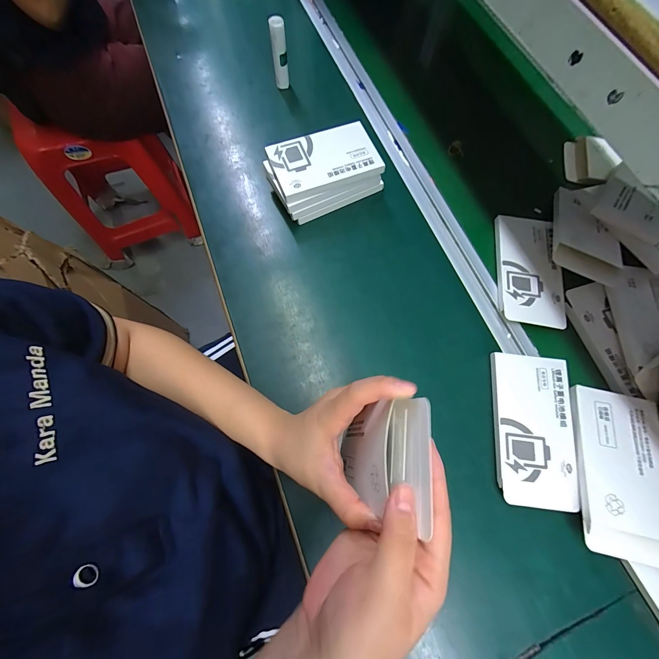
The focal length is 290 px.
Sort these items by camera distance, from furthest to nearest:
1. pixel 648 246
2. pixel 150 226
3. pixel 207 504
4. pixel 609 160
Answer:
pixel 150 226 → pixel 609 160 → pixel 648 246 → pixel 207 504

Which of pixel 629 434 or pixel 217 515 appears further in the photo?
pixel 629 434

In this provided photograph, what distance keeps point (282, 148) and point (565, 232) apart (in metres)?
0.376

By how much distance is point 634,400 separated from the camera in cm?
32.2

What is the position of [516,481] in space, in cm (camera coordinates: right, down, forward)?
(19.3, 15.7, 30.2)

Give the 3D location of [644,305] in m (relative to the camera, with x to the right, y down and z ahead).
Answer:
(0.388, -0.029, 0.360)

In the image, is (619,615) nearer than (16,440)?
No

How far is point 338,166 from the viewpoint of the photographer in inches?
14.63

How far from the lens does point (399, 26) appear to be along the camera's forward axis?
24.86 inches

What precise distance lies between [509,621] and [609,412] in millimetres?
232

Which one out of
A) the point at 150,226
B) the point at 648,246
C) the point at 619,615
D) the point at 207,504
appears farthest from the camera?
the point at 150,226

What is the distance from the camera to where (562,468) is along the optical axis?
30.7 cm

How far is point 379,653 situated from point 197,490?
0.540 ft

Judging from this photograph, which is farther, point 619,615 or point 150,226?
point 150,226

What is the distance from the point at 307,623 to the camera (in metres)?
0.184

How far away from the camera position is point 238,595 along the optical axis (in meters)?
0.237

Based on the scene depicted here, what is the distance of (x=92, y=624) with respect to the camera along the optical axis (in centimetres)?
15.4

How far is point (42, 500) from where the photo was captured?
0.529ft

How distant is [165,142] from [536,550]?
140.9 cm

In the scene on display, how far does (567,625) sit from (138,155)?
121.7 centimetres

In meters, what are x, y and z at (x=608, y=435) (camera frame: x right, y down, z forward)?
(0.295, 0.112, 0.309)

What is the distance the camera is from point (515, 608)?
279 mm

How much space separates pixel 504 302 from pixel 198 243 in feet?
3.720
